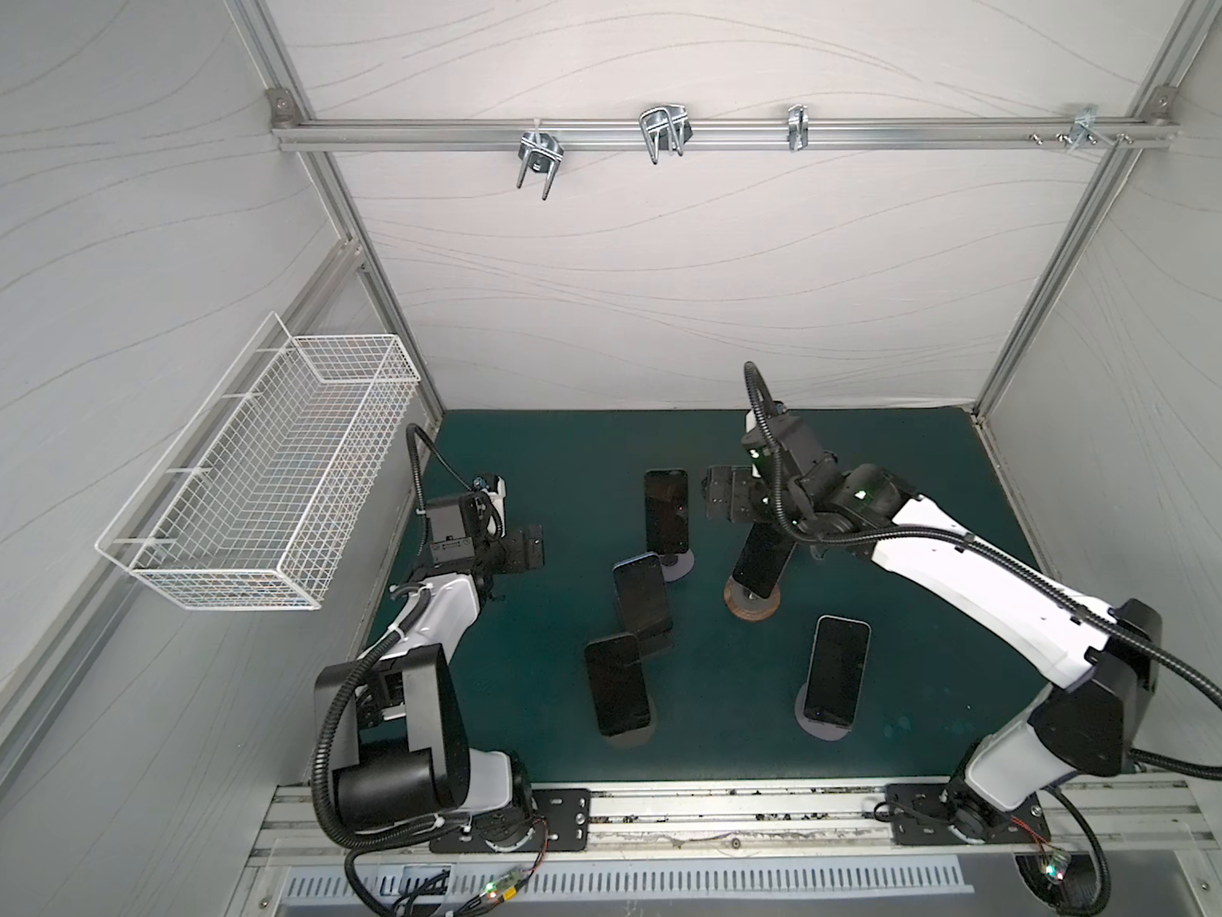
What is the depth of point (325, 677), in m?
0.445
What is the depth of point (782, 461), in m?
0.555
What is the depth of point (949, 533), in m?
0.494
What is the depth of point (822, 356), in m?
1.180
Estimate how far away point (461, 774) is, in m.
0.462
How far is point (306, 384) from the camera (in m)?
0.802
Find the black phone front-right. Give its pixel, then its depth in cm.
(831, 683), 79.2 cm
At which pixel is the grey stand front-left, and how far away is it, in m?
(629, 740), 0.807 m
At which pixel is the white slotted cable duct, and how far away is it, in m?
(425, 890), 0.721 m
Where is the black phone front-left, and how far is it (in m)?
(614, 667), 0.750 m
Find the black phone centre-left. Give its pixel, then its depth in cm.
(641, 589), 82.2 cm
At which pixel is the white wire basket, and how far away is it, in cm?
(266, 491), 70.4 cm
